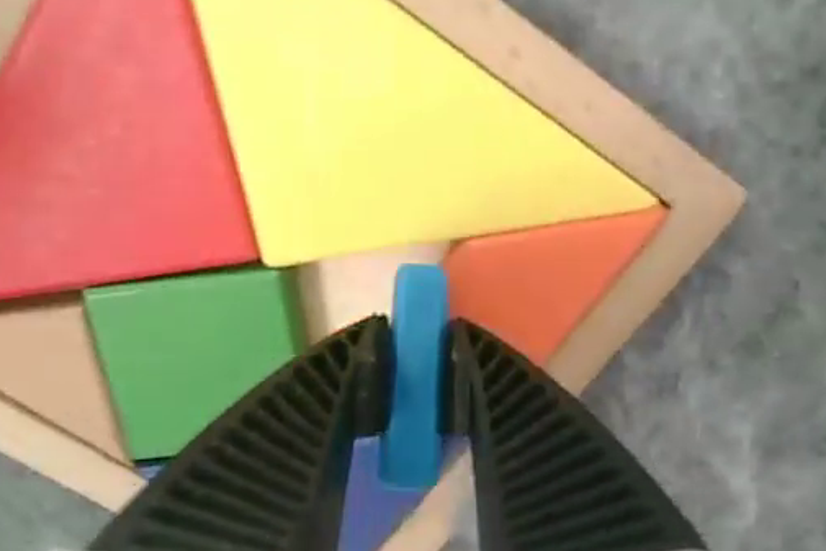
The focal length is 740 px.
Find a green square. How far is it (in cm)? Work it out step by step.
Pixel: (185, 342)
Endpoints: (106, 376), (301, 341)
Span in pixels = √((301 − 106)² + (376 − 341)²) = 198 px
Real span ≈ 3.5 cm
Distance = focal length × real span ÷ span in pixels = 740 × 3.5 ÷ 198 = 13.1 cm
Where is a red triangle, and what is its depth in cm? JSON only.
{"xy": [95, 175], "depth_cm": 12.1}
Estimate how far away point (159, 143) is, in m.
0.119
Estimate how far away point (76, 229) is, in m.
0.124
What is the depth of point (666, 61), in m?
0.129
